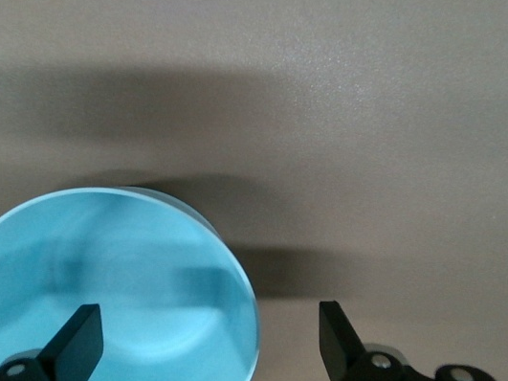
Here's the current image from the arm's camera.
[request] What lateral offset separates the bowl seen at 104,296 from the gripper's fingertips? I need it in cm.
[reply] 5.6 cm left
[request] Is the bowl seen at 104,296 beyond where the jaws end up after a 3.6 cm advance along their pointing direction? Write 1 for yes and 0 for no.
[reply] 0
